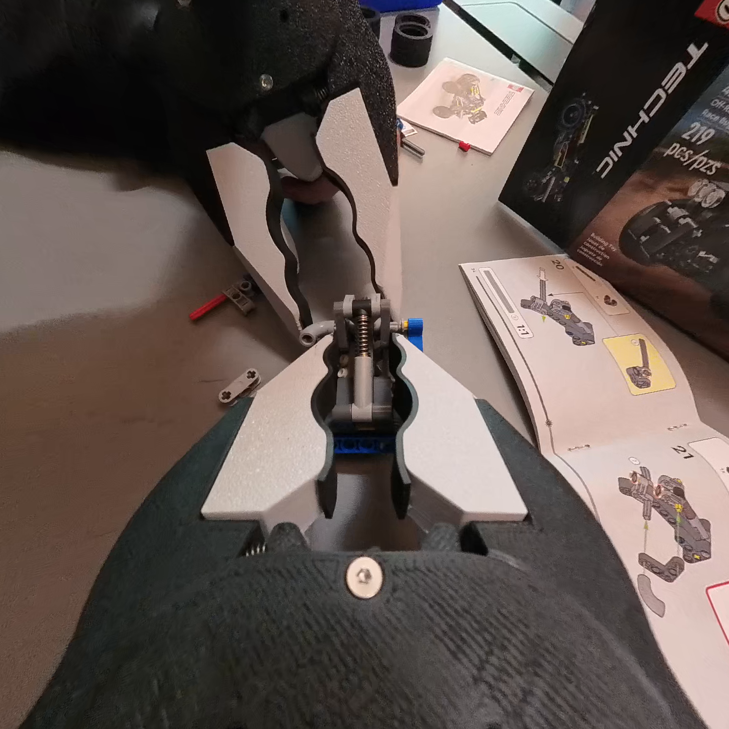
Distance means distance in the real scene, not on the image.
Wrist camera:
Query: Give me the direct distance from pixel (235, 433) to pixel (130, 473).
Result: Around 0.106 m.
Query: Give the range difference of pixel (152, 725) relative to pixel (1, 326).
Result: Around -0.135 m, I think.
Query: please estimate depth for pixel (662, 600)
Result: About 0.134 m from the camera.
